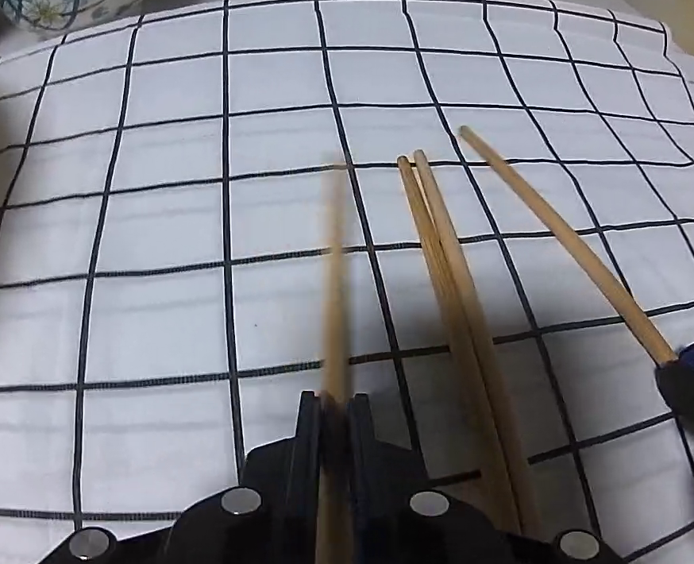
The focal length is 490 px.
**From the viewpoint of this shot, is the blurred wooden chopstick at (x=333, y=264) under 300 mm away?**
Yep

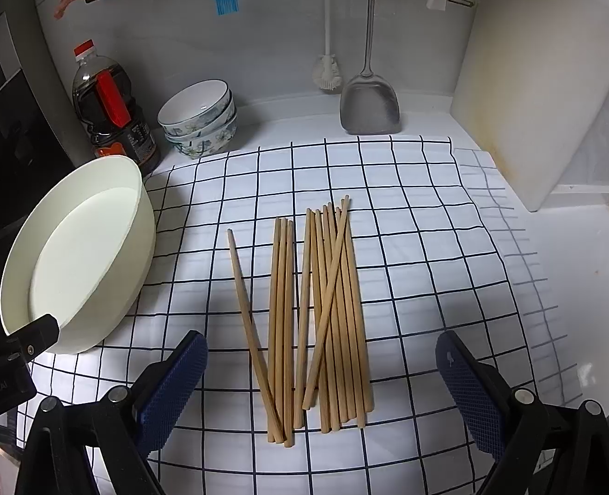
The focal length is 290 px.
**From the viewpoint of this shot, is pixel (x=312, y=331) under 500 mm away?**
Yep

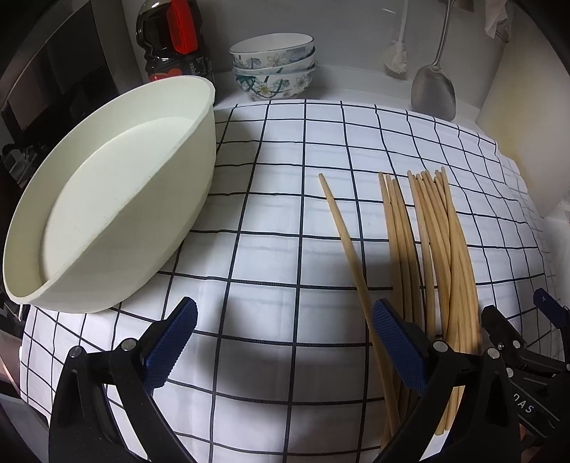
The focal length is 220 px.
**From the viewpoint of this shot, is pixel (x=409, y=117) under 360 mm away?**
Yep

